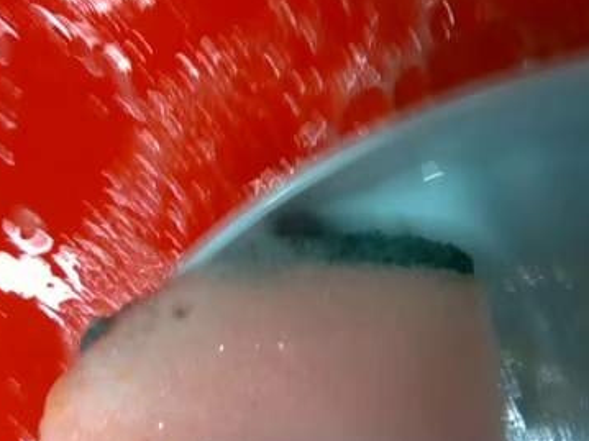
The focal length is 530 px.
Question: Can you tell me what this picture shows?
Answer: A blurry close-up shows a pale pinkish, sponge-like block with a dark green edge against a curved blue-grey surface, with a shiny, speckled red surface behind.

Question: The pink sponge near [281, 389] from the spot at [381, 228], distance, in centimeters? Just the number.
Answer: 2.8

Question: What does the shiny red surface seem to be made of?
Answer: It looks like glossy plastic or a similarly smooth, painted material.

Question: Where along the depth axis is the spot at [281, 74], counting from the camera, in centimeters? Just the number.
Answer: 7.7

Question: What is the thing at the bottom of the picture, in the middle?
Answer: A pale pinkish block with a dark green edge, probably a sponge

